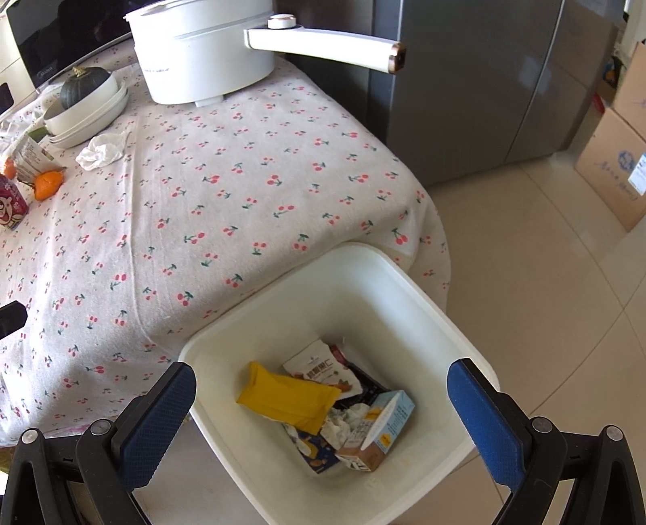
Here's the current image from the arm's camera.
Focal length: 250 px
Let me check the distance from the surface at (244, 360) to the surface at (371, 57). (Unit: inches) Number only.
14.6
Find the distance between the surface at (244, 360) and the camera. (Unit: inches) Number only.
12.9
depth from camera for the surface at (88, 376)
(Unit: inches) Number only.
7.3
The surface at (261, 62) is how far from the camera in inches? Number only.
14.0
